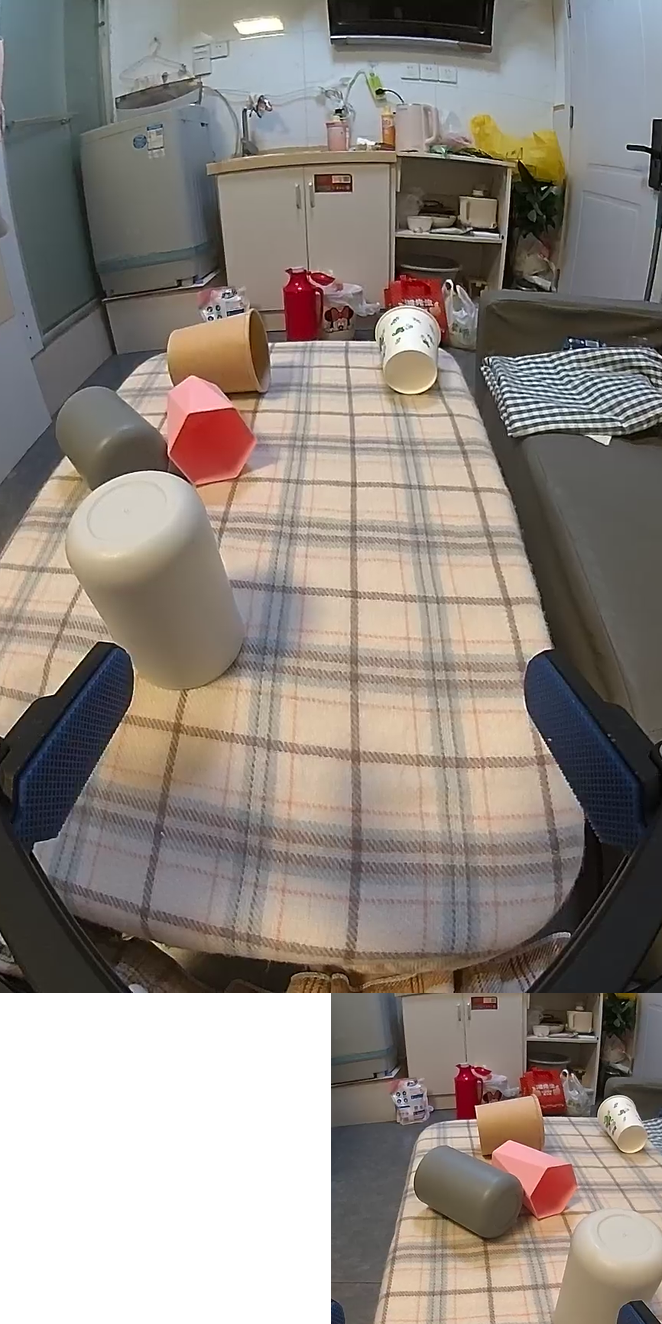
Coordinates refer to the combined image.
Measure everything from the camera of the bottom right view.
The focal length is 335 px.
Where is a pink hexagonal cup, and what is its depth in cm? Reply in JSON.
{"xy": [539, 1178], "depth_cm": 33.8}
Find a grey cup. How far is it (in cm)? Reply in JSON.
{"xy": [468, 1192], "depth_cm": 31.9}
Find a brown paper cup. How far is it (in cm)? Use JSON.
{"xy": [511, 1124], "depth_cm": 43.7}
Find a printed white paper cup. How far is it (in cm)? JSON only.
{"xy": [623, 1124], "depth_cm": 46.4}
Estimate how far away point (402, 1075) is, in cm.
190.3
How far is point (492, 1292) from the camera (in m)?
0.29
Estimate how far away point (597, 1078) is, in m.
2.10
